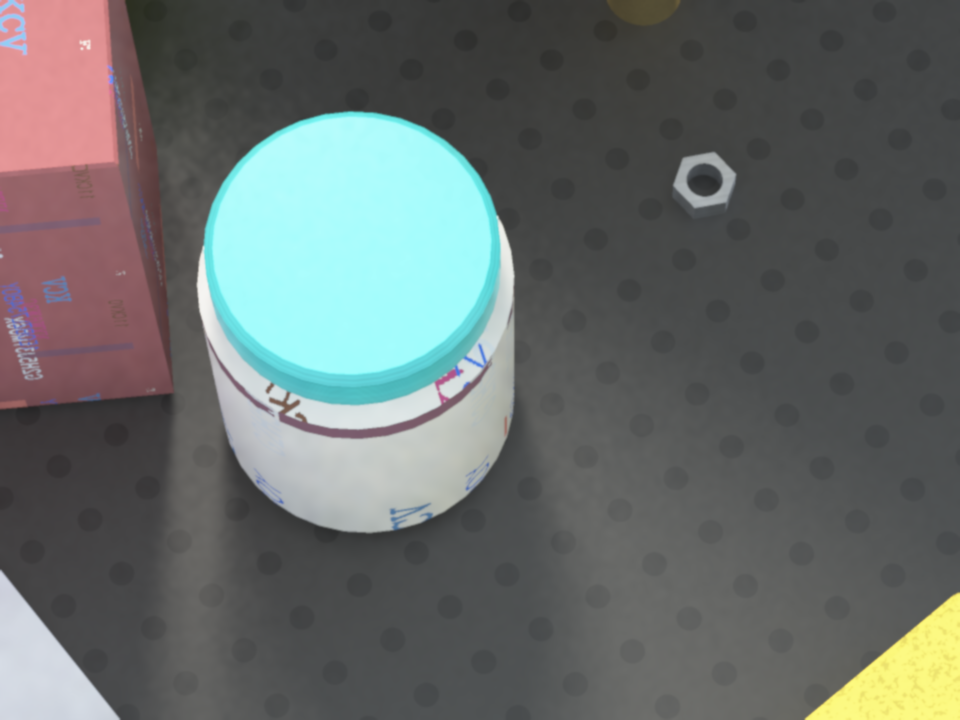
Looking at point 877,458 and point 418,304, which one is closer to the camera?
point 418,304

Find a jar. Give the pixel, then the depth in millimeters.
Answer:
(359, 321), 775 millimeters

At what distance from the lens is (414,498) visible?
836 millimetres

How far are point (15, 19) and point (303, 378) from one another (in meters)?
0.09

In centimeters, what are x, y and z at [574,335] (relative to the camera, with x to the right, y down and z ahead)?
(2.2, -0.6, 87.5)

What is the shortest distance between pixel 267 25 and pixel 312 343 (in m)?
0.15

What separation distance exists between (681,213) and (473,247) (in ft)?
0.38

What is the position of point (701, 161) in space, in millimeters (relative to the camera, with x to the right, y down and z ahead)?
(51, -46, 883)

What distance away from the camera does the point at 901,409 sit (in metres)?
0.87

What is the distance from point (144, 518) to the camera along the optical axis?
0.86m

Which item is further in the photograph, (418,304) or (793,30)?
(793,30)

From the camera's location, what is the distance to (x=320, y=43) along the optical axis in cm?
90.2

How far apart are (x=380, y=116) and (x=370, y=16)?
0.380ft

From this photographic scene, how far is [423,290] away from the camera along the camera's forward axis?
0.78 meters

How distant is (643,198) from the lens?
0.89 m

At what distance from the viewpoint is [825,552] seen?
85.6 centimetres

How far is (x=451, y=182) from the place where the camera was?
0.79 meters

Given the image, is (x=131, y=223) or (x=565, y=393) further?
(x=565, y=393)
